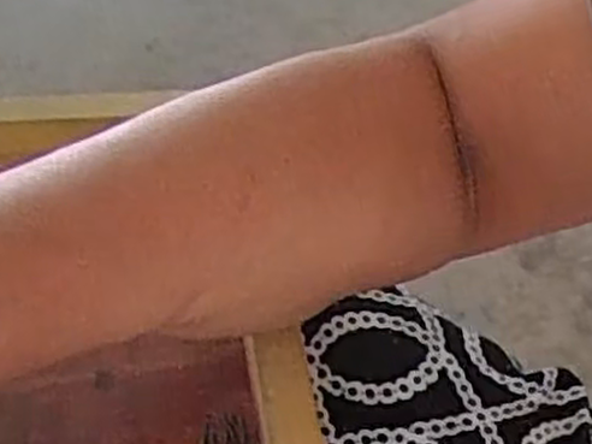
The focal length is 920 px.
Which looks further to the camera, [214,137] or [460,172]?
[460,172]

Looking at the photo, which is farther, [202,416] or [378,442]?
[378,442]

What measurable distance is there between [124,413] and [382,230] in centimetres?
10.8

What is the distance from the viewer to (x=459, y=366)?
0.421 m

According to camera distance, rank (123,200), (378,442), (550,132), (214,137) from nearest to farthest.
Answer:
1. (123,200)
2. (214,137)
3. (550,132)
4. (378,442)

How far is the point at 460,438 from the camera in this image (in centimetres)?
40.3

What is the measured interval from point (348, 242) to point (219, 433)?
0.277ft

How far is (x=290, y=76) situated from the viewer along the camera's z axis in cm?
29.6

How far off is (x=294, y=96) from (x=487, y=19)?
0.073m

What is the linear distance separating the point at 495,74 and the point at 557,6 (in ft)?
0.090

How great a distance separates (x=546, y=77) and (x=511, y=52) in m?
0.015

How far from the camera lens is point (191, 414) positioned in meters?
0.316

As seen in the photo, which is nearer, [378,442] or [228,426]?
[228,426]

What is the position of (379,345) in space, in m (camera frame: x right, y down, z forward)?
(0.037, 0.055, 0.411)

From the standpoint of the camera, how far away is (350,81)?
1.011 feet

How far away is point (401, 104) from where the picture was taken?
308 mm

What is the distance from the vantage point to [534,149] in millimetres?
292

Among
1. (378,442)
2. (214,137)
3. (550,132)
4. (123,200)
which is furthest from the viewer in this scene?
(378,442)

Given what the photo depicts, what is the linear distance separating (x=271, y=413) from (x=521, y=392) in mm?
177

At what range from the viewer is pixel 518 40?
296 mm

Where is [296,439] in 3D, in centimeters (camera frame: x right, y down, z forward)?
(0.0, 6.7, 28.3)

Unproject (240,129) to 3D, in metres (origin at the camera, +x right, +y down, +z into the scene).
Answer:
(-0.016, -0.027, 0.268)

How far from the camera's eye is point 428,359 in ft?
1.371
